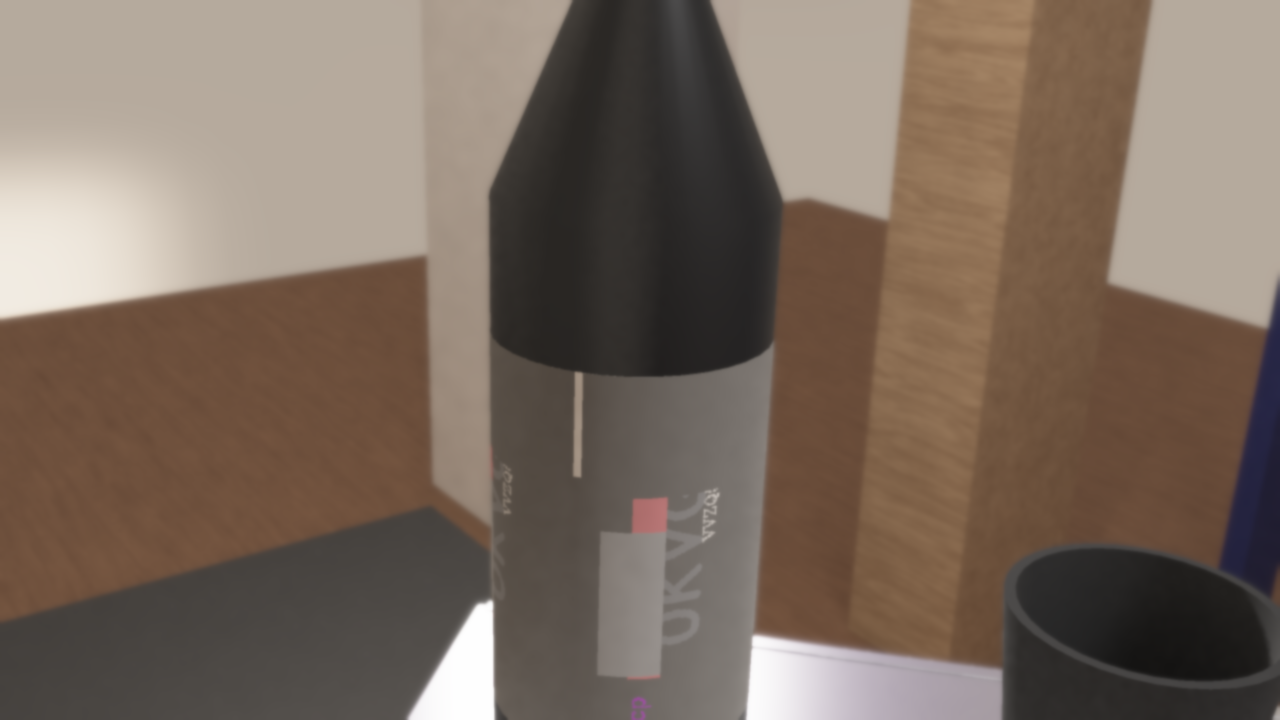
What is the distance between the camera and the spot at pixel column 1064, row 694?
30.9 cm
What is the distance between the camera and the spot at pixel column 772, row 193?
32.1 cm
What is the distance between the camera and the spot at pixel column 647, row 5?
30.2 cm
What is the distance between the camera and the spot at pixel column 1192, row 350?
453.8 cm
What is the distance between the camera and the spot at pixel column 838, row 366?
427.0 cm
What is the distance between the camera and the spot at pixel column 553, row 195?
30.5 cm
